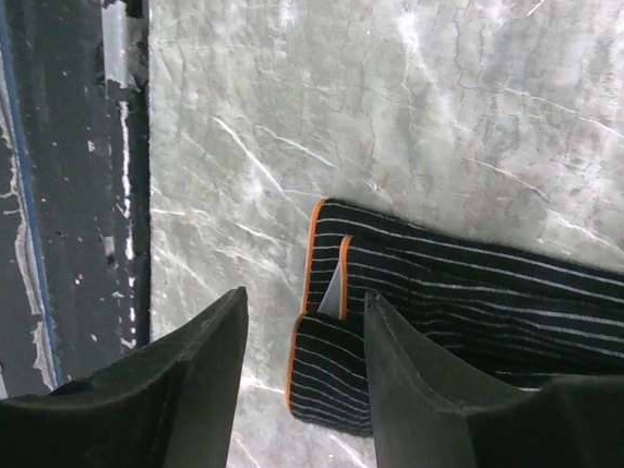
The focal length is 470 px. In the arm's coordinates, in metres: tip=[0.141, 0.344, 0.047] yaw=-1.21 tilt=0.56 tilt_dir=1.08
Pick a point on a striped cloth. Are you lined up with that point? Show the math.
Striped cloth: at (538, 316)
Going straight down, the gripper lands at: (324, 275)
Gap right in the picture ~ 0.069 m
Gap up in the picture ~ 0.001 m
Picture right, in the arm's axes = (cos(yaw), sin(yaw)) = (cos(-1.21), sin(-1.21)) = (0.353, -0.936)
Picture up, in the arm's axes = (-sin(yaw), cos(yaw)) = (0.936, 0.353)
Move = gap right * picture right + gap up * picture up = 0.069 * (0.353, -0.936) + 0.001 * (0.936, 0.353) = (0.025, -0.064) m
Goal = tip + move = (0.141, 0.344) + (0.025, -0.064) = (0.166, 0.280) m
Length of the move = sqrt(0.025**2 + (-0.064)**2) = 0.069 m
Lined up (within 0.02 m)? 0.069 >= 0.02, so no
